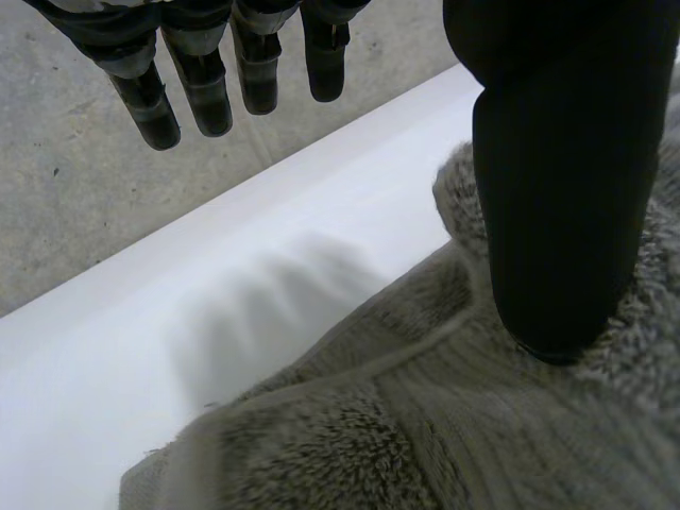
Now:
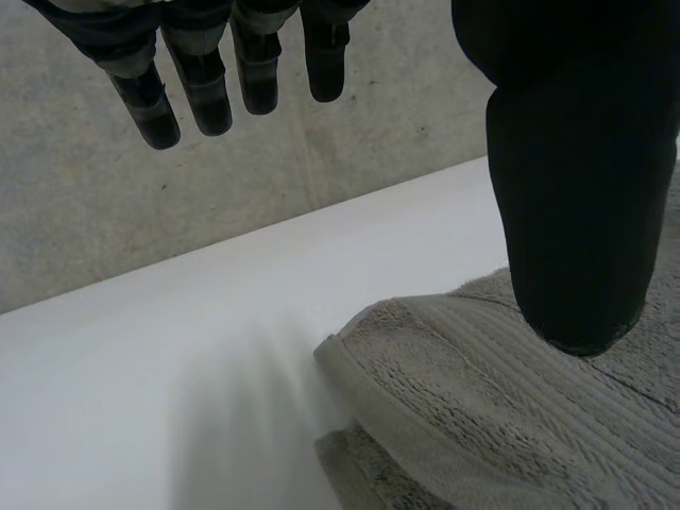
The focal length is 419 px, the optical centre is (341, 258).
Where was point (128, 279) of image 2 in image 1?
[38, 307]
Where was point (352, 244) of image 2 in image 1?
[335, 190]
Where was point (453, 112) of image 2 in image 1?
[404, 19]
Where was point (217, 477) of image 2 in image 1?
out of view
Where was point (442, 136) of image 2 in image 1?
[397, 51]
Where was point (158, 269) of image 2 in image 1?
[79, 283]
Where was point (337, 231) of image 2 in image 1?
[308, 180]
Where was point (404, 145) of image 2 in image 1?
[356, 68]
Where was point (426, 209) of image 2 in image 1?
[414, 130]
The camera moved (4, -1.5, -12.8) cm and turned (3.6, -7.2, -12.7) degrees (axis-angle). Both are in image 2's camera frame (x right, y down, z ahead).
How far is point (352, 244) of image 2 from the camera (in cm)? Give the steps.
Same point in image 1: (335, 190)
Lens distortion: small
With the camera's turn undone = (335, 190) rotated by (-3.6, 7.2, 12.7) degrees = (400, 222)
Shift in x = 400 - 352 = 48 px
Pixels from centre = 400 - 341 = 59 px
Depth = (focal length × move right - pixels from centre × move ahead) / shift = (419 × 4 - 59 × (-12.8)) / 48 = (1676 - (-755.2)) / 48 = 2431.2 / 48 = 50.6 cm
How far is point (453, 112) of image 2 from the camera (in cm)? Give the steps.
Same point in image 1: (404, 19)
Lens distortion: small
With the camera's turn undone = (404, 19) rotated by (-3.6, 7.2, 12.7) degrees = (505, 70)
Shift in x = 505 - 453 = 52 px
Pixels from centre = 505 - 341 = 164 px
Depth = (focal length × move right - pixels from centre × move ahead) / shift = (419 × 4 - 164 × (-12.8)) / 52 = (1676 - (-2099.2)) / 52 = 3775.2 / 52 = 72.6 cm
